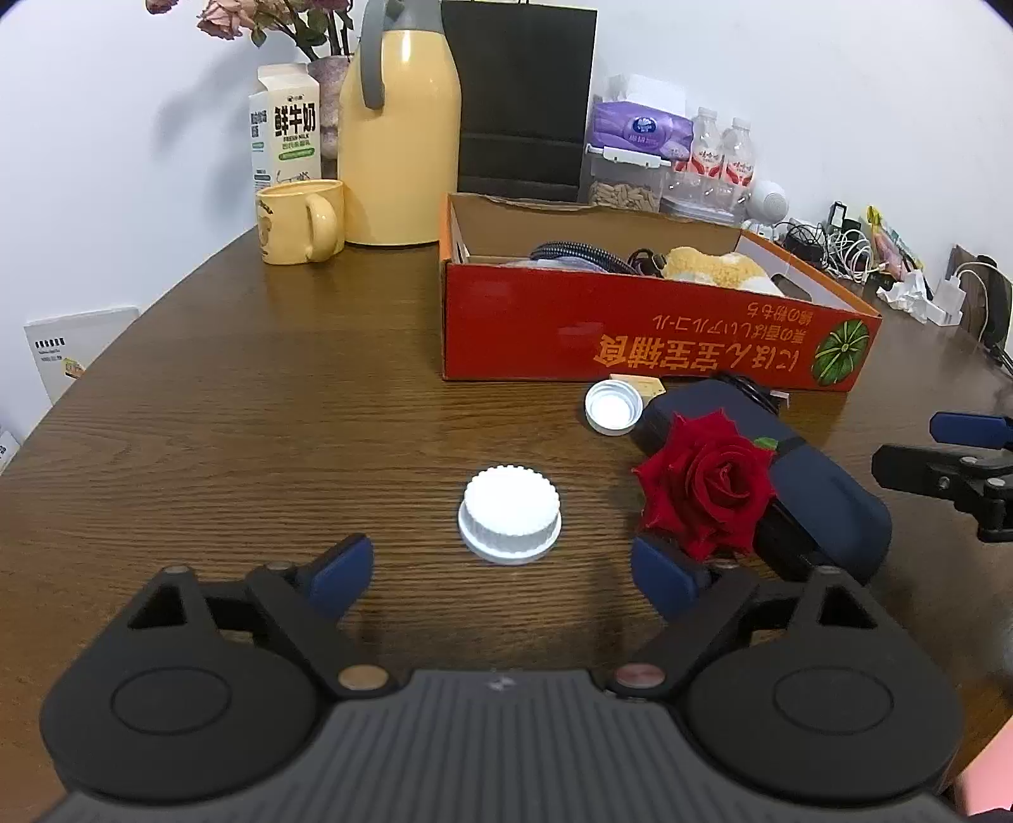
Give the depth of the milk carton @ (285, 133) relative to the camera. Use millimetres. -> 450 millimetres
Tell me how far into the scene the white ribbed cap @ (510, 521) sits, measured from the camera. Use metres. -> 0.171 metres
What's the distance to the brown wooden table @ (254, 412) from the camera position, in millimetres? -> 238 millimetres
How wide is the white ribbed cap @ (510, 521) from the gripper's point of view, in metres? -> 0.040 metres
